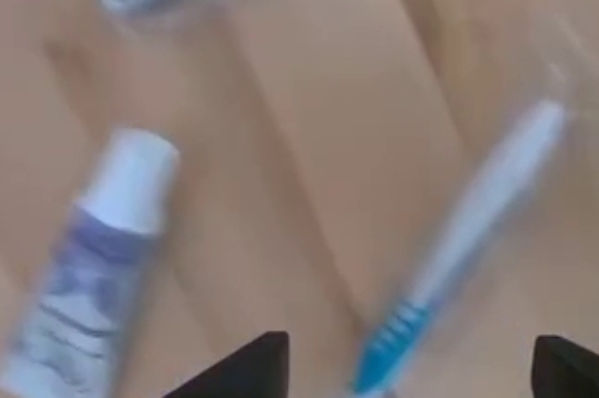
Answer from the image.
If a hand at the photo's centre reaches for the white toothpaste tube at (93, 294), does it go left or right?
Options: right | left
left
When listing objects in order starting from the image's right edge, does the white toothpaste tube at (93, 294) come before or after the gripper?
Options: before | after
after
